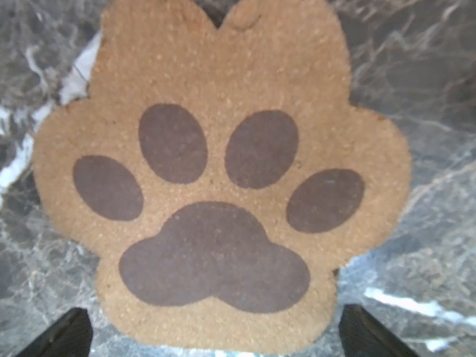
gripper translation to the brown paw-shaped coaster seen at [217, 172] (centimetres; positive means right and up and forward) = [0.2, 4.9, 1.2]
